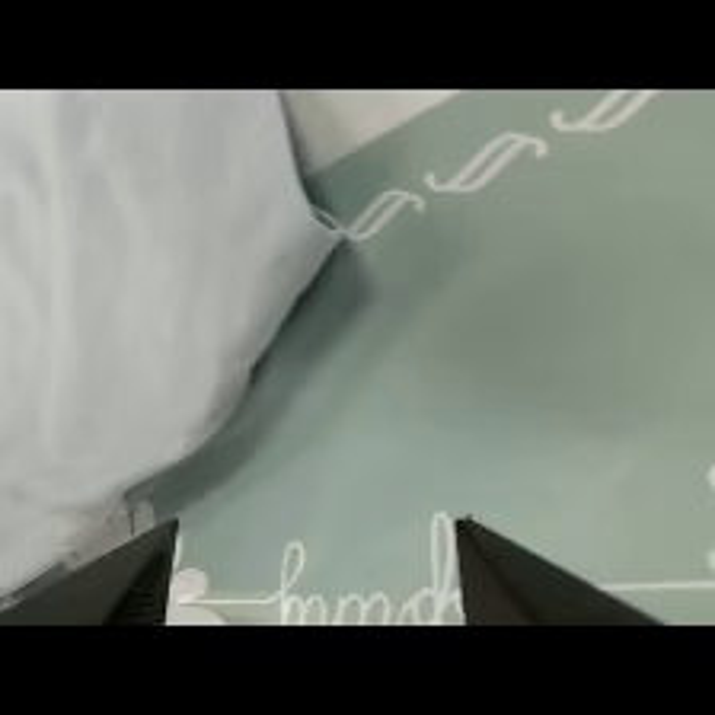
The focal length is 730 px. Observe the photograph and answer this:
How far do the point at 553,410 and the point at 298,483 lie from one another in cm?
10.5

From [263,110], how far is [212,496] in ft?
0.507

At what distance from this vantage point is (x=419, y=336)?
224 mm

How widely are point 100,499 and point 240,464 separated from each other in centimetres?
9.5

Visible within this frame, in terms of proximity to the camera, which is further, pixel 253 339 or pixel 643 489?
pixel 253 339

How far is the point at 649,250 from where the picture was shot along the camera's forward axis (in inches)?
6.97

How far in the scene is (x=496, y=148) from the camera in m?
0.193

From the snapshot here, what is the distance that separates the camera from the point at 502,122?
191 mm

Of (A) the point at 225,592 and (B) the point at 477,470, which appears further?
(A) the point at 225,592

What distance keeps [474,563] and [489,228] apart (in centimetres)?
9.0

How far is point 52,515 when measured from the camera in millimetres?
364

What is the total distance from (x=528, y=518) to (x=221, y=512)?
0.136m

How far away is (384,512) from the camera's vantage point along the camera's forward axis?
0.826 ft

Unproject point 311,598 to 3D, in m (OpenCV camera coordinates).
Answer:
(0.000, 0.079, 0.286)

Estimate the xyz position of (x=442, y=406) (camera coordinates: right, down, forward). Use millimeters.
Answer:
(41, 3, 226)

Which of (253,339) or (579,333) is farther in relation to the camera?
(253,339)

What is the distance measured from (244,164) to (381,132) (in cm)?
5.4

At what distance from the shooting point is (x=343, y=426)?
253 millimetres

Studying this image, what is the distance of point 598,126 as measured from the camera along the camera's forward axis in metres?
0.177

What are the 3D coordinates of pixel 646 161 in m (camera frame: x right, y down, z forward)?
(0.079, -0.055, 0.172)

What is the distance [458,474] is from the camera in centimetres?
22.9
